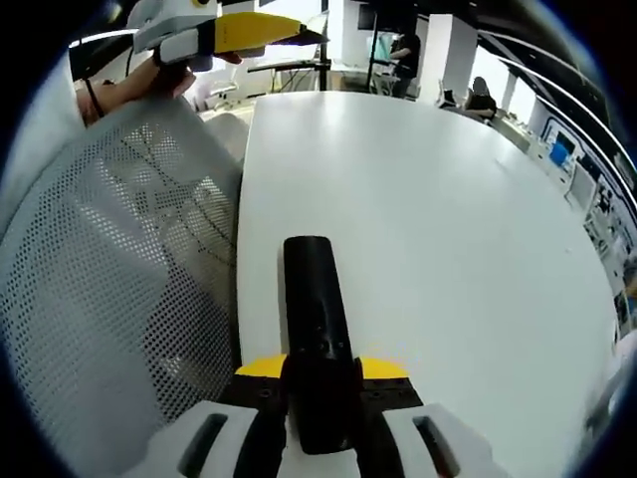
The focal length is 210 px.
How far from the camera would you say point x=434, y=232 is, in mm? 192 millimeters
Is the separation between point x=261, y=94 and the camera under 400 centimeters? yes
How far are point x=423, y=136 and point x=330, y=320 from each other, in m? 0.426 meters
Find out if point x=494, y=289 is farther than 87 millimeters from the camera yes
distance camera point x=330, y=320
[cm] 11.5 centimeters
